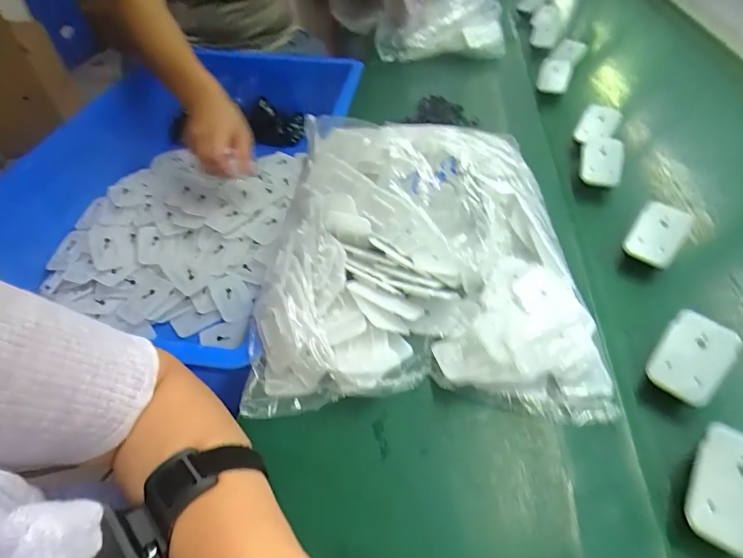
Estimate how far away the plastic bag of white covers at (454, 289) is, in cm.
38.8
